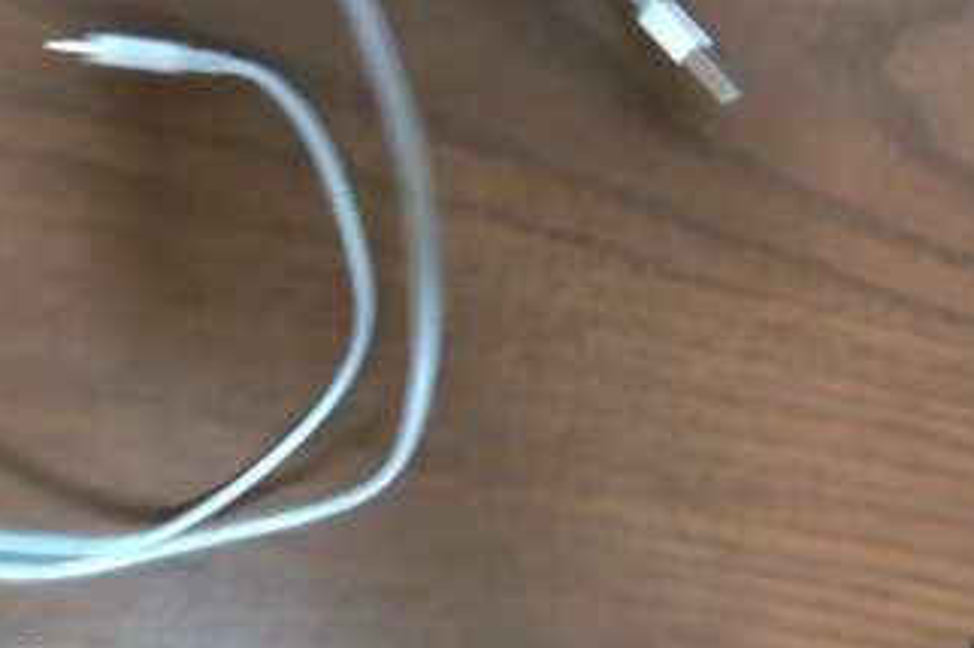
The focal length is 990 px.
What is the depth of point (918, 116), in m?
0.24
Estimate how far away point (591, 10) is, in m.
0.22
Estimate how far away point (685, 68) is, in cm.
22.5
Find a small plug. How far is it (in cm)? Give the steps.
Pixel: (670, 25)
Opposite edges: (646, 0), (735, 99)
Size in pixels = √((735 - 646)² + (99 - 0)²) = 133 px
Real size ≈ 3.0 cm
Depth = focal length × real size / size in pixels = 990 × 3.0 / 133 = 22.3 cm
